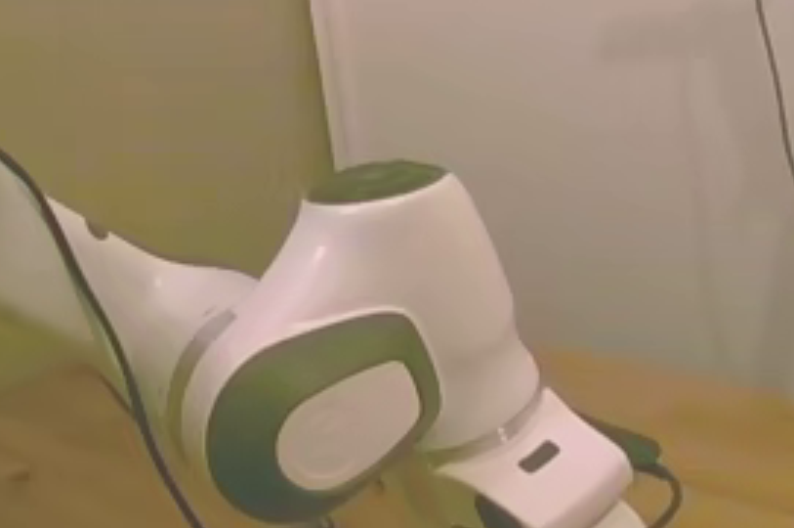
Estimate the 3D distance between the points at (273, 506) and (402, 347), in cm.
8.7
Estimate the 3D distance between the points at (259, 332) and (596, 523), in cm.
18.3
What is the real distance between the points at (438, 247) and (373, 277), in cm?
3.3
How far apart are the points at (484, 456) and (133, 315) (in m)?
0.186
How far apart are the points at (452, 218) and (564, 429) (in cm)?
12.1
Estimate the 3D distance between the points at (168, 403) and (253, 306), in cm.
6.1
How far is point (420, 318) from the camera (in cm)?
52.2
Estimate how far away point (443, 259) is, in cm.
52.3
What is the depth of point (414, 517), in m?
0.663
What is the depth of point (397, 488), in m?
0.664
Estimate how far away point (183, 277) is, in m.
0.580
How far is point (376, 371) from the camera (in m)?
0.495
